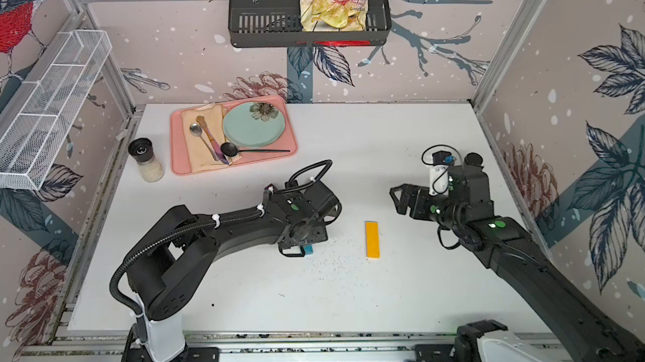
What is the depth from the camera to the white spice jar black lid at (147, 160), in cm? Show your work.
Actual size ≈ 14.3 cm
Edges: (135, 138), (159, 181)
Size in the image = √((159 - 135)² + (181 - 138)²) = 49 px
Focal length ≈ 370 px
Distance from the camera = focal length · actual size / size in the image = 370 · 14.3 / 49 = 108.0 cm
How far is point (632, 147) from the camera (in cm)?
72.5
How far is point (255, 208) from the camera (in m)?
0.589
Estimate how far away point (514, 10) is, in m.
1.002
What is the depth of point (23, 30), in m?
0.801
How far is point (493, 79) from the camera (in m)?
1.172
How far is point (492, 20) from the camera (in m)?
1.036
